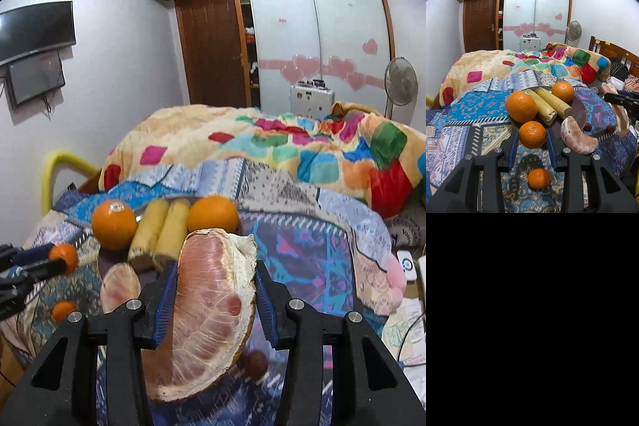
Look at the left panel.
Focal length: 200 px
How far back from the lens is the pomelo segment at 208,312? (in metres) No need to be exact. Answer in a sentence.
The camera is separated from the pomelo segment at 208,312 by 0.09 m.

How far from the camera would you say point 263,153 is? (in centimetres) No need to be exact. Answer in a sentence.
In camera coordinates, point 263,153 has a depth of 54 cm.

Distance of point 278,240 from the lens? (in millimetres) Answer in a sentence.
The camera sees point 278,240 at a depth of 252 mm.

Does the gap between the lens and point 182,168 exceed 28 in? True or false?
False

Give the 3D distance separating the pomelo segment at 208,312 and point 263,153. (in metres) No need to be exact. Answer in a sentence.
Measured point to point, the pomelo segment at 208,312 and point 263,153 are 0.52 m apart.

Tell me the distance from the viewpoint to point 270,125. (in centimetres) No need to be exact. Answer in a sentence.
Point 270,125 appears at a camera distance of 84 cm.

